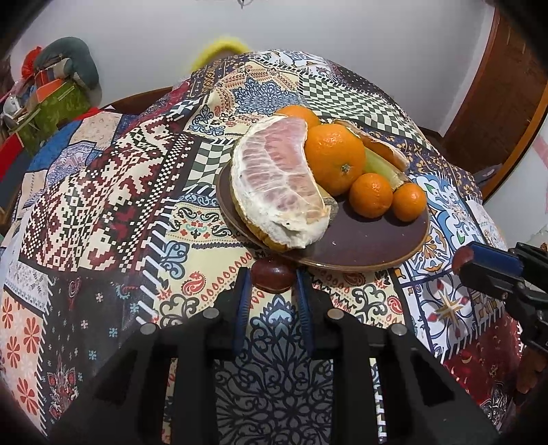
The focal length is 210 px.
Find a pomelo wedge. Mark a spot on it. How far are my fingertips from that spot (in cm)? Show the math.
Where the fingertips would meet: pixel (274, 275), depth ≈ 13.1 cm
Pomelo wedge: pixel (276, 196), depth ≈ 11.2 cm
Ahead = object depth - fingertip depth = 11.2 - 13.1 = -1.9 cm
Right of the fingertips ≈ 0.1 cm
Down from the fingertips ≈ -4.7 cm
Total distance = √(ahead² + right² + down²) = √((-1.9)² + 0.1² + (-4.7)²) = 5.1 cm
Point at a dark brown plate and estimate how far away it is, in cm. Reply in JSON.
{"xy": [355, 243], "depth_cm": 14.5}
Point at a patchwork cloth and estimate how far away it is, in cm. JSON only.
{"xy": [128, 241], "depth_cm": 12.3}
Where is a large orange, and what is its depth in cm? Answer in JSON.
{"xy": [335, 153], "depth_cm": 14.8}
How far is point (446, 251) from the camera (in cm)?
15.1
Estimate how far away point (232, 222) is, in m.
0.137
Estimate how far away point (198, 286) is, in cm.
12.1
